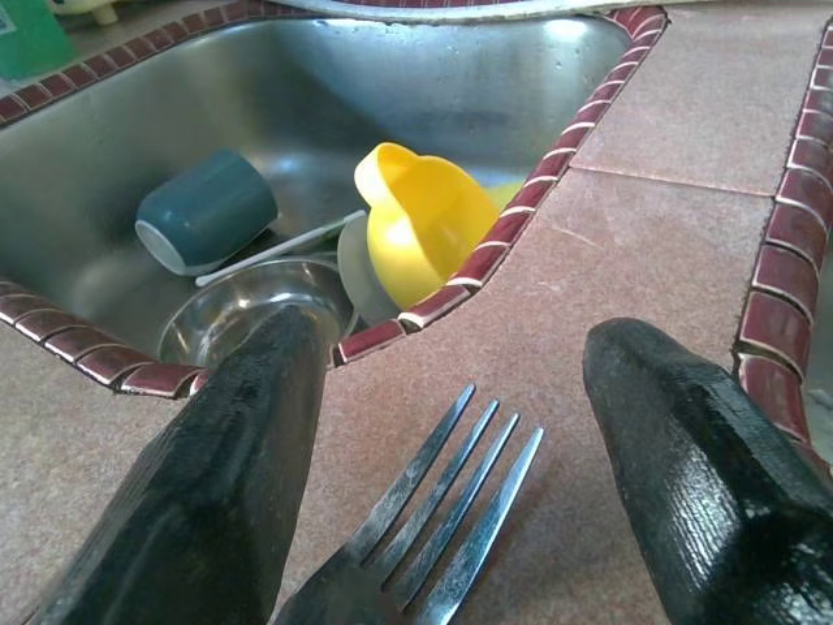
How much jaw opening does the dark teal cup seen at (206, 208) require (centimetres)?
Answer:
My estimate is 7.7 centimetres.
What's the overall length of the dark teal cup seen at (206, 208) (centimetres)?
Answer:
around 10.9 centimetres
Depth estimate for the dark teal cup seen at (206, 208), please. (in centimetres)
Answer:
41.6 centimetres, roughly.
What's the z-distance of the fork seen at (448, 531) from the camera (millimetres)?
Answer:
It's roughly 97 millimetres from the lens.
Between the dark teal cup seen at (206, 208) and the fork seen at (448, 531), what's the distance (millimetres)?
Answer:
Somewhere around 382 millimetres.
